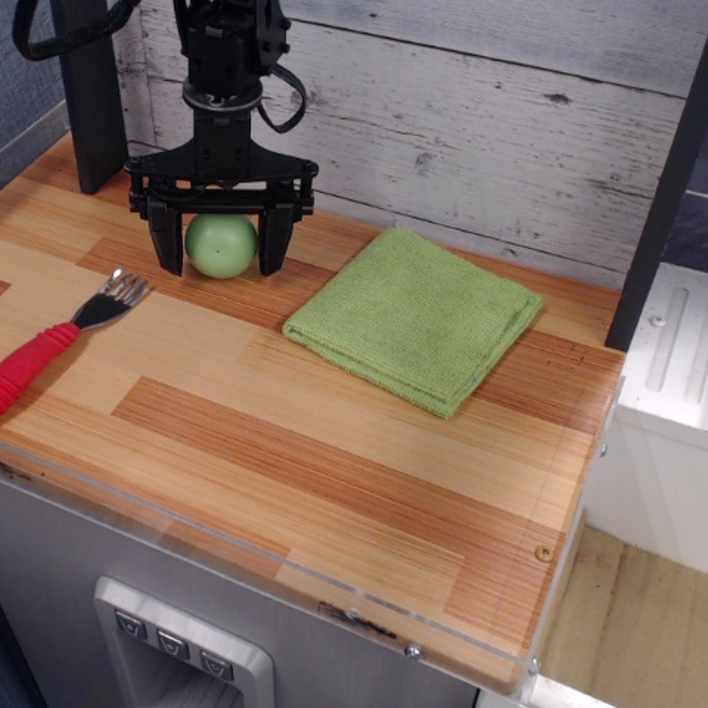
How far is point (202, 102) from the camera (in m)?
0.434
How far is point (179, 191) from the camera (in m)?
0.490
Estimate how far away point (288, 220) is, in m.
0.486
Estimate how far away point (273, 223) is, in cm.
48.7
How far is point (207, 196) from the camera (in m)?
0.487
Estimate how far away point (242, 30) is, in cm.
41.7
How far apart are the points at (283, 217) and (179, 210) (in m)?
0.057
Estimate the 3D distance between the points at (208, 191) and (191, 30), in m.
0.096
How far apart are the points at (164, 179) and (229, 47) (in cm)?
9.1
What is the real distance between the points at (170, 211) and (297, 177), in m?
0.070
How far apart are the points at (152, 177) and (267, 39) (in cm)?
10.4
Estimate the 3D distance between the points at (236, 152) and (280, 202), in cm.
3.9
